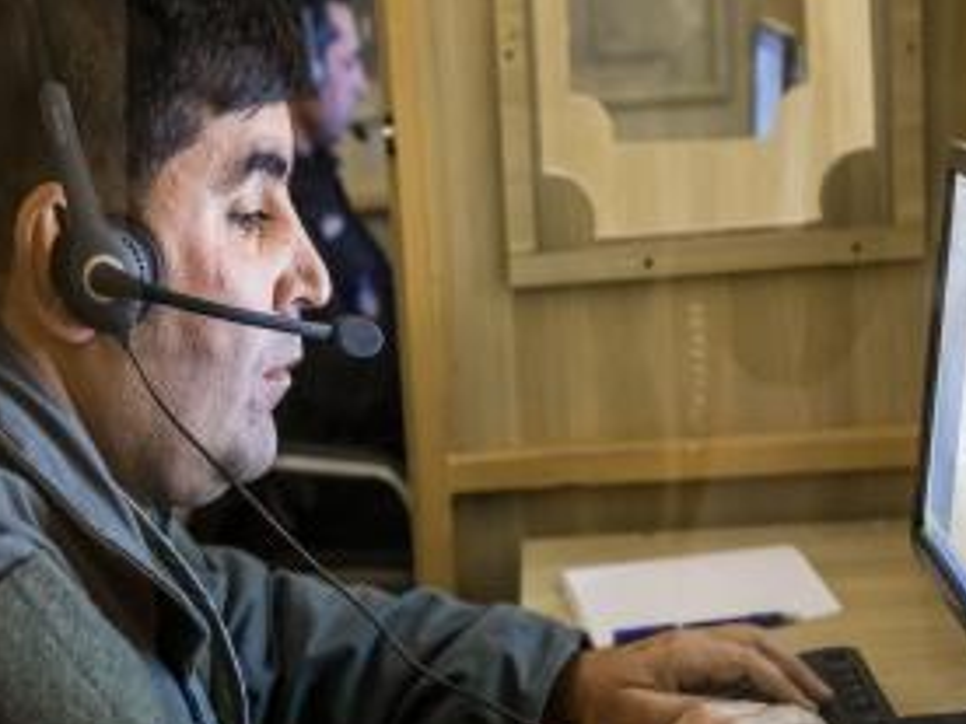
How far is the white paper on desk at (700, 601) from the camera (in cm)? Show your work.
Endpoints: (570, 608), (824, 578)
Actual span ~ 21.6 cm
Span in the image = sqrt((824 - 570)**2 + (608 - 578)**2) = 256 px
Focal length ~ 1840 px
Depth = focal length * actual span / span in the image = 1840 * 21.6 / 256 = 155.2 cm
